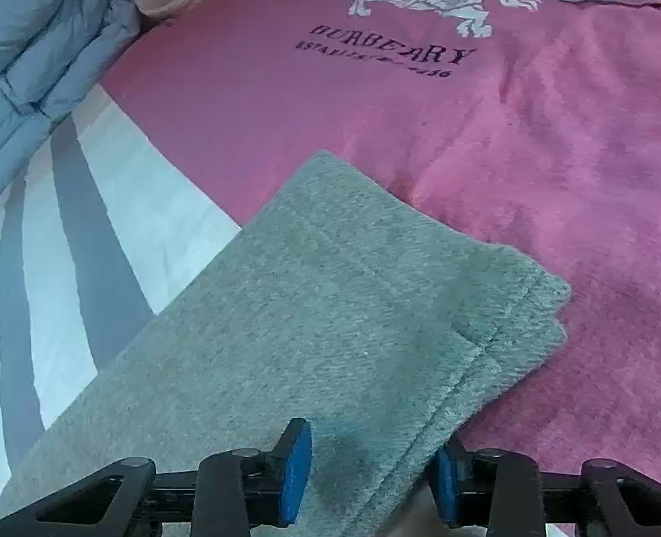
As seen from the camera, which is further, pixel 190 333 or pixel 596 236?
pixel 190 333

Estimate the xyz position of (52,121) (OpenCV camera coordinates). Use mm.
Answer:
(-448, -244, 694)

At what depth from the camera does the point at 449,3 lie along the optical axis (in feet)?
1.050

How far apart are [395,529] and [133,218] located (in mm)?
292

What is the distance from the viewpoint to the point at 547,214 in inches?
7.08

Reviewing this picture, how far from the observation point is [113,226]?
35.3 centimetres

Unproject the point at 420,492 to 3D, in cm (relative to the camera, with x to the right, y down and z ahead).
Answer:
(2.5, 6.3, 13.1)

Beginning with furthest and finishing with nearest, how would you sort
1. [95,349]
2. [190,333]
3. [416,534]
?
[95,349]
[190,333]
[416,534]

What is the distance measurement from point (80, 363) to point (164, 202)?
0.121 meters

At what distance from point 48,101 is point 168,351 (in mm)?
697

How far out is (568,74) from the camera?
22.0cm

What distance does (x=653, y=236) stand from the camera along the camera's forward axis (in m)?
0.151

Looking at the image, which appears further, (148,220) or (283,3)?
(283,3)

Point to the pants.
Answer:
[341,303]

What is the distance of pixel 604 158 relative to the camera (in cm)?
18.2

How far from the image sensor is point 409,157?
23.4 cm

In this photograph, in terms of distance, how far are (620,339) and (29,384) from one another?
349 mm

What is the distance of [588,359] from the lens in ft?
0.460
